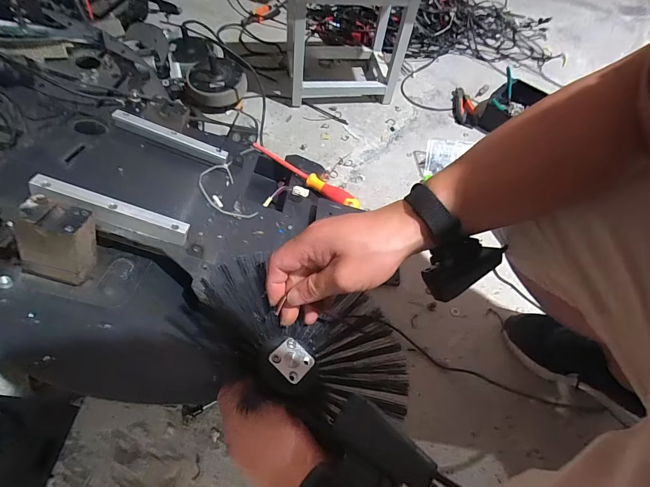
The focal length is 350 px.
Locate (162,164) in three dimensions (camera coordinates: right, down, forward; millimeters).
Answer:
(-258, -125, 555)

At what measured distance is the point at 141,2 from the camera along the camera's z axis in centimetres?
108.7

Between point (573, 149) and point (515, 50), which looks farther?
point (515, 50)

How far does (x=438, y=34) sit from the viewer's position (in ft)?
3.79

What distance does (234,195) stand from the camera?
1.890 ft

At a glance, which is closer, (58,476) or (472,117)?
(58,476)

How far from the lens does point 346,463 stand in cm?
23.0

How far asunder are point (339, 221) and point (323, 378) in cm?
15.7

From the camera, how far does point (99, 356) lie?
1.230 ft

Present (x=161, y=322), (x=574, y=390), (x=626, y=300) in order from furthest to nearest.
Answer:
1. (x=574, y=390)
2. (x=161, y=322)
3. (x=626, y=300)

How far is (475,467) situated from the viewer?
0.53 metres

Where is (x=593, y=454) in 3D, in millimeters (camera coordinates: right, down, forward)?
(222, 175, 290)

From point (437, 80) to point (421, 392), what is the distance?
3.046 ft

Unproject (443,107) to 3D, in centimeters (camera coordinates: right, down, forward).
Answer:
(34.1, -39.0, 100.5)

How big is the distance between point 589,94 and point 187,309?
1.558 ft

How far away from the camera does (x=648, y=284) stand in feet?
1.07

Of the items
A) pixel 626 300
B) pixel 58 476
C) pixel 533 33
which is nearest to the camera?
pixel 626 300

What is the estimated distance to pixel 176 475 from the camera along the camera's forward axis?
19.57 inches

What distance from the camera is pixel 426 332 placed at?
2.099ft

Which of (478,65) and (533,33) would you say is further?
(533,33)

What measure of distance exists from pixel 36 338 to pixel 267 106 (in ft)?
2.48

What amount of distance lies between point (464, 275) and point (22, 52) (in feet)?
2.93

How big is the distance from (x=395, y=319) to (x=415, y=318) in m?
0.04
